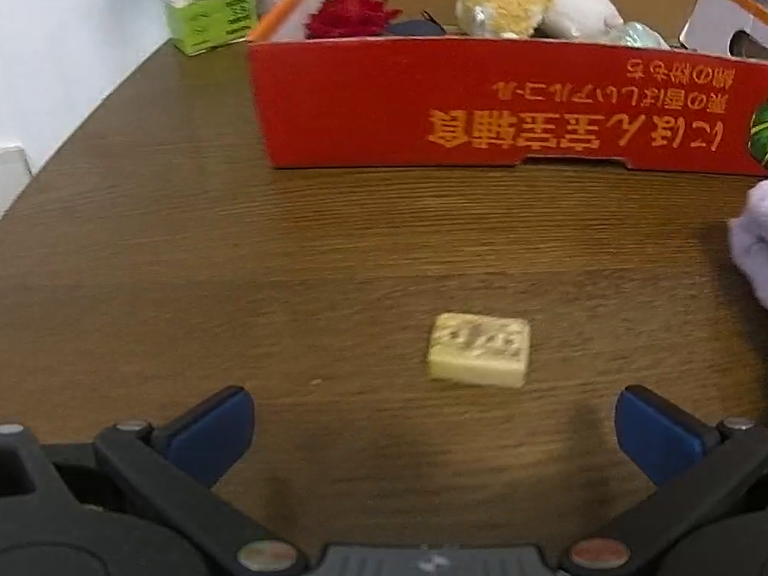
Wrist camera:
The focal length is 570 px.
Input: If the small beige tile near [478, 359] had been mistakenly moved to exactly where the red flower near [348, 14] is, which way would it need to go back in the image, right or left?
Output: right
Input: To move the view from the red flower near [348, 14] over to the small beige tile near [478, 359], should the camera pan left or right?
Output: right
